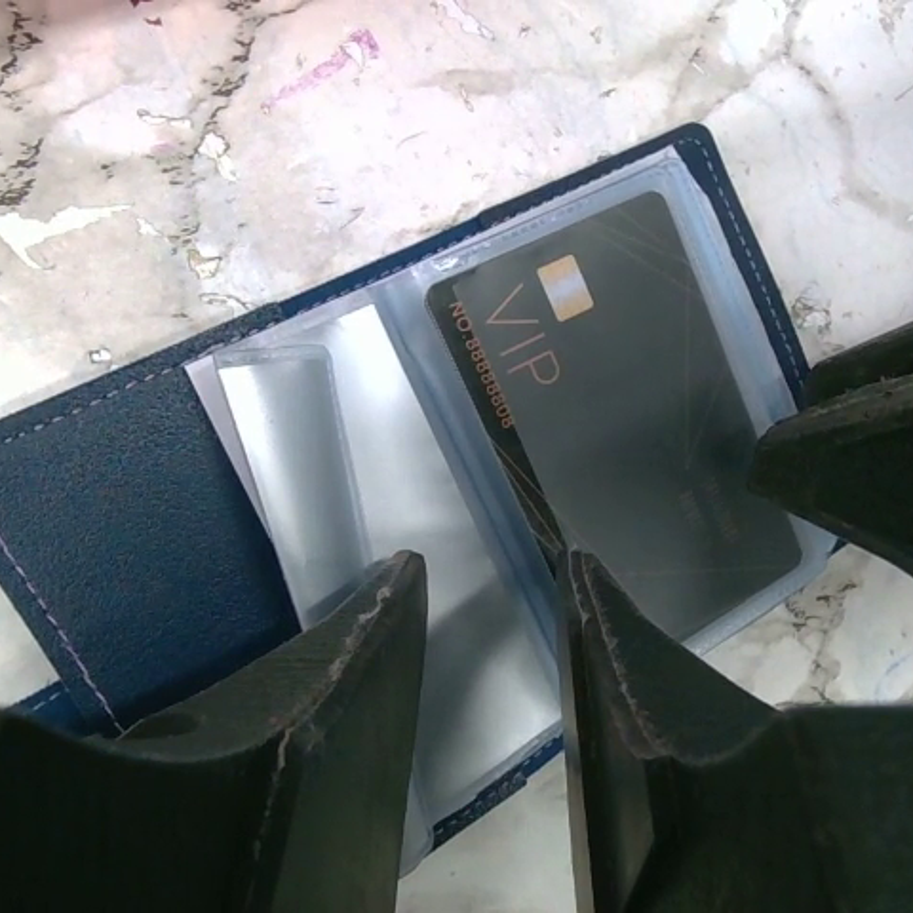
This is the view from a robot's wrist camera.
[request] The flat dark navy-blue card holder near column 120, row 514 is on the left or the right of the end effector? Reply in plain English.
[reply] Left!
